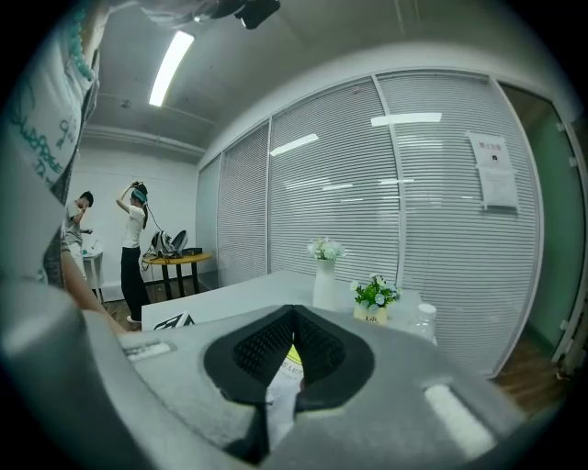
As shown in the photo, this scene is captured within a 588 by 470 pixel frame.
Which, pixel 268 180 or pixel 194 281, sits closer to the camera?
pixel 268 180

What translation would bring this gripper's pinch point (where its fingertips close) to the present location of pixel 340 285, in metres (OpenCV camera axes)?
(0.302, 0.272, 0.755)

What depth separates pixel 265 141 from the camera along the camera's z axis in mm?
1395

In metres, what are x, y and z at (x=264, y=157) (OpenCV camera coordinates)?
(-0.348, -0.867, 1.392)

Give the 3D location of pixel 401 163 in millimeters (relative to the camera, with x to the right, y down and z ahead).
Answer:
(656, -449, 683)

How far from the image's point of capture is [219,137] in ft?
6.85

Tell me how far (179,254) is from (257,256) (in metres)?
1.10

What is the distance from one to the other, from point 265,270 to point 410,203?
134.4 cm

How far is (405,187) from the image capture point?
2.293 feet

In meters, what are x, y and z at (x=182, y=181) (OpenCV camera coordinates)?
(-2.499, -1.205, 2.439)

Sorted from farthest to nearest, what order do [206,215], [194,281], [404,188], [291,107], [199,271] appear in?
[199,271] > [206,215] > [194,281] > [291,107] > [404,188]

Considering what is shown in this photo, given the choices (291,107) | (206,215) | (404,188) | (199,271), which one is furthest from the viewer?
(199,271)

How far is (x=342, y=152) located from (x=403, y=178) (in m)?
0.48

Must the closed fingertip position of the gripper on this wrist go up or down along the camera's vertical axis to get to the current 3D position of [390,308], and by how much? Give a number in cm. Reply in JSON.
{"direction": "down", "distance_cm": 27.5}

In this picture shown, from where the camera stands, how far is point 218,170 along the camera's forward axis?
204.3 cm

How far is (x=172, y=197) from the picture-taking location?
2.29m

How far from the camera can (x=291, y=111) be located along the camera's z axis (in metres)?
1.18

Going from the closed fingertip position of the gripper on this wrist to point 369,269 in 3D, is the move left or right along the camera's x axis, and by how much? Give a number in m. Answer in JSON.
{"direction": "right", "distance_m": 0.496}

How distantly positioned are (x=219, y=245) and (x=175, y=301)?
1578 millimetres

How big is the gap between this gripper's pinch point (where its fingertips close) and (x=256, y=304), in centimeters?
58.3

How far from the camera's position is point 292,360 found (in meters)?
0.28

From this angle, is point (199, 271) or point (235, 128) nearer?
point (235, 128)

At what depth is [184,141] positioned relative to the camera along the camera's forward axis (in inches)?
88.43

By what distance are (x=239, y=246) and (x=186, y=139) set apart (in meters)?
2.99

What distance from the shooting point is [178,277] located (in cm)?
179.5

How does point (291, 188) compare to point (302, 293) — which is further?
point (291, 188)

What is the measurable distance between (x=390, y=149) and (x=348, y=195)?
435mm
